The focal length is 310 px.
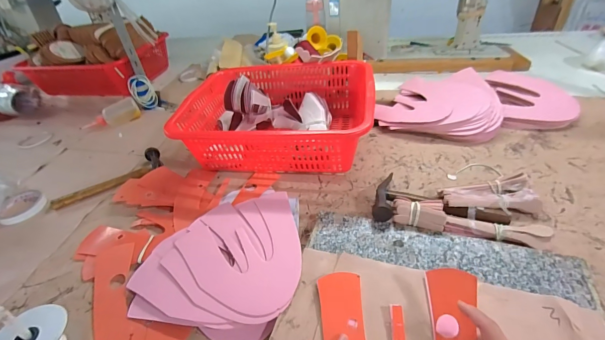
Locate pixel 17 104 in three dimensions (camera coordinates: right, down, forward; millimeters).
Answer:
(-902, -209, 973)

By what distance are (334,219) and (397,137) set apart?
0.302 m

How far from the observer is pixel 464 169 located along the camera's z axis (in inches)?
24.60

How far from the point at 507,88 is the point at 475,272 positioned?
1.773ft

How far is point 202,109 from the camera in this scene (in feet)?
2.440

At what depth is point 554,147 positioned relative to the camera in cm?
64.2

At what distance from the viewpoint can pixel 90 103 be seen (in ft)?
3.221

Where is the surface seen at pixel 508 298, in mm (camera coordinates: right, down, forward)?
(276, 172, 411)

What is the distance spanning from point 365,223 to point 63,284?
20.27 inches

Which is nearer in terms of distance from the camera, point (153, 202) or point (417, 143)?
point (153, 202)

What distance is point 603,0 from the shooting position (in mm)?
1490

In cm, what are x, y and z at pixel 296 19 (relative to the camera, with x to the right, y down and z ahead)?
(-2.0, -47.5, 96.9)

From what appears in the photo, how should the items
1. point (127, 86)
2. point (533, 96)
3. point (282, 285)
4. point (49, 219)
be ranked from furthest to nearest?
point (127, 86) → point (533, 96) → point (49, 219) → point (282, 285)

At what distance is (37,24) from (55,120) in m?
0.486

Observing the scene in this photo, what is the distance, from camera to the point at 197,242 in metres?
0.519

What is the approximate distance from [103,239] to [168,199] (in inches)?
5.17

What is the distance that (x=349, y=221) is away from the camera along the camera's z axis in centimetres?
53.8

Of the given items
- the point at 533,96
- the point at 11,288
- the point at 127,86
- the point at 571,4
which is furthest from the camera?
the point at 571,4

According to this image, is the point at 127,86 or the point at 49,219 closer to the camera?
the point at 49,219

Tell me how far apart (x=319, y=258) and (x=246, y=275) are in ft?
0.377

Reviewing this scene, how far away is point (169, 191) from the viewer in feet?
2.091

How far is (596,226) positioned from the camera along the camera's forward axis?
0.497 m

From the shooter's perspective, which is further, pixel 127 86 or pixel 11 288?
pixel 127 86
